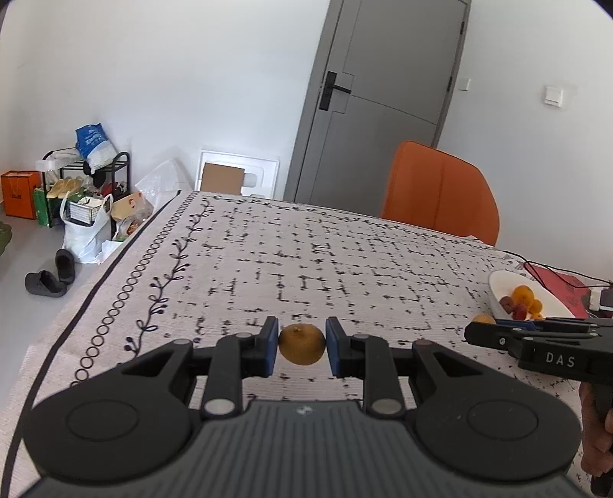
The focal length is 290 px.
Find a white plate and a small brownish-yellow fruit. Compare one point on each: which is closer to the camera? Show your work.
White plate: at (503, 282), depth ≈ 34.1 cm
Small brownish-yellow fruit: at (301, 341), depth ≈ 12.4 cm
Compare the depths: 12.4 < 34.1
Closer to the camera: small brownish-yellow fruit
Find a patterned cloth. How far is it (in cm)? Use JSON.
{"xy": [213, 265], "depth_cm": 28.2}
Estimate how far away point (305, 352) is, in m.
0.124
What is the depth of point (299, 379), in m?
0.189
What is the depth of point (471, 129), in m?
1.281
